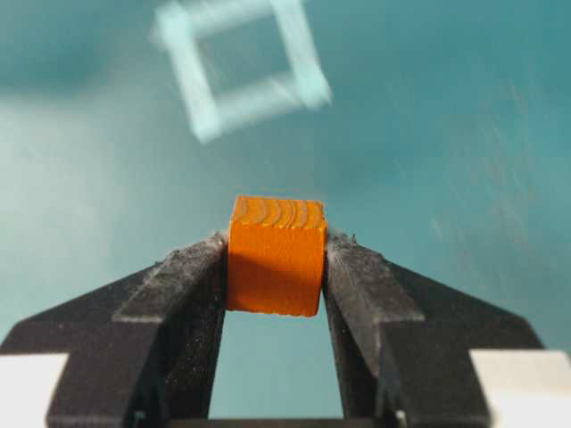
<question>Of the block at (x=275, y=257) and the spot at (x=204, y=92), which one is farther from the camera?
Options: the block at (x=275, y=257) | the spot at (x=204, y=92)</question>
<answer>the spot at (x=204, y=92)</answer>
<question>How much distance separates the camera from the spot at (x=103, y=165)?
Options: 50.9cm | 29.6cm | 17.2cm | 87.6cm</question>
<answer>29.6cm</answer>
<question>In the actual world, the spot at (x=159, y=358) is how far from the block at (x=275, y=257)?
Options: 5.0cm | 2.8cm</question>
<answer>5.0cm</answer>
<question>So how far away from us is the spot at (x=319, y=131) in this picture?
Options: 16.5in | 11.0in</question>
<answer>11.0in</answer>
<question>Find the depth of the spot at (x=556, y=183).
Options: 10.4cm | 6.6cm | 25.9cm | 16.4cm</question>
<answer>25.9cm</answer>
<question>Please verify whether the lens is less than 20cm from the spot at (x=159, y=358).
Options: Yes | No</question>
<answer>Yes</answer>
